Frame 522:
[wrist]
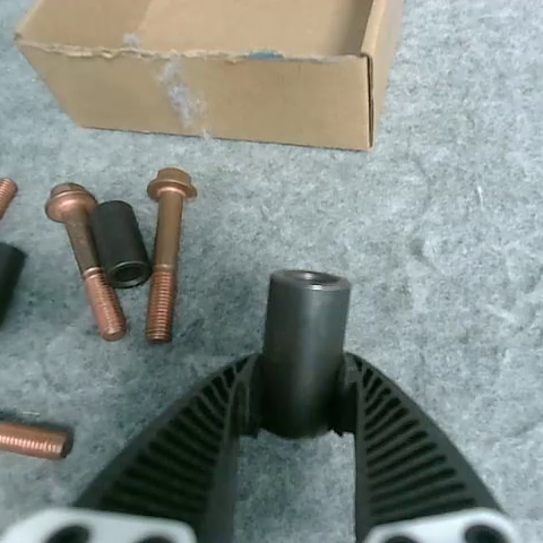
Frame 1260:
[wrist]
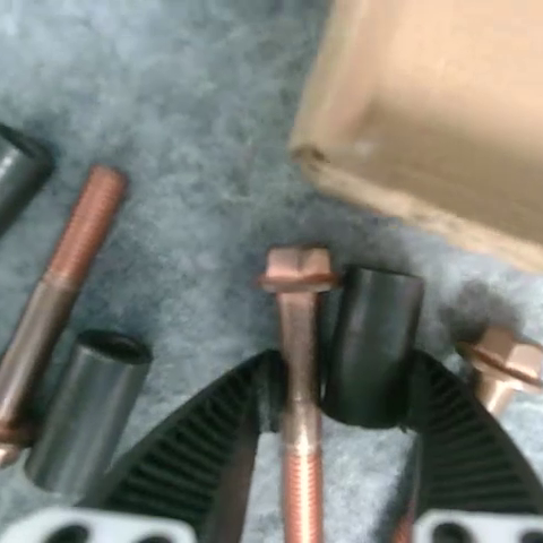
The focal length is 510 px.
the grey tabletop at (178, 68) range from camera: 12.1 cm
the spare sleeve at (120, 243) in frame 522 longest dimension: 3.8 cm
